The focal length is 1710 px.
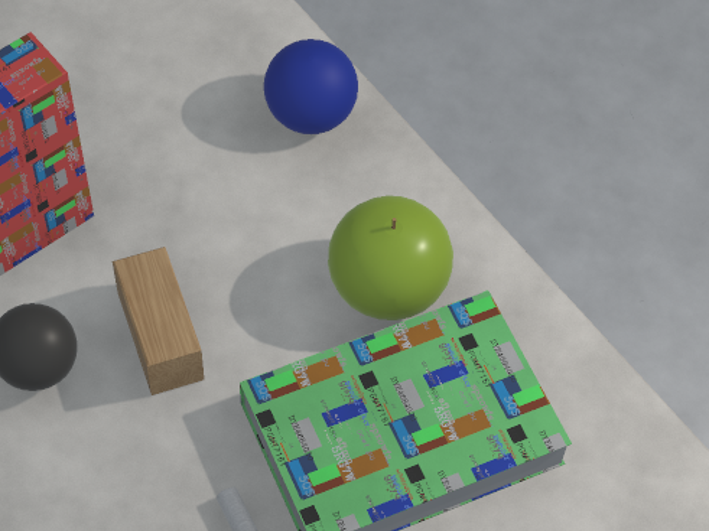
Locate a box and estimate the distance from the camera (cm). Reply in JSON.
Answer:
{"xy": [7, 155], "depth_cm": 106.5}

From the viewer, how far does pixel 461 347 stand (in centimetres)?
110.8

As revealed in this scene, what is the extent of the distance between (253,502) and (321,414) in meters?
0.07

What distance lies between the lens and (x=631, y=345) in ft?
6.17

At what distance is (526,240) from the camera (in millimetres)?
1944

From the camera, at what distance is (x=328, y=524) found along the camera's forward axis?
1042mm

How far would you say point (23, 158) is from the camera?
1.08 meters

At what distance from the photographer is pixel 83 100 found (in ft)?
4.06

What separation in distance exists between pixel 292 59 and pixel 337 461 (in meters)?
0.29

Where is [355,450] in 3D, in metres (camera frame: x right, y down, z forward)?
(0.001, 0.116, 1.068)

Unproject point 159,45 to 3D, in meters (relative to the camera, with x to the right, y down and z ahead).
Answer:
(-0.144, -0.162, 1.264)

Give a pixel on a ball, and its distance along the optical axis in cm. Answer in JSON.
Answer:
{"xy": [311, 87], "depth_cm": 117.5}

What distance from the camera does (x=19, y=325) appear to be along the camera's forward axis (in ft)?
3.54

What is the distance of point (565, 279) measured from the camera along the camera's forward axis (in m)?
1.92

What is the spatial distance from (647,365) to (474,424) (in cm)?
82.4

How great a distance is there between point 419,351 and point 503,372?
0.06 m

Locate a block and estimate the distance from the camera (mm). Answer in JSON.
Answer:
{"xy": [159, 321], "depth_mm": 1096}
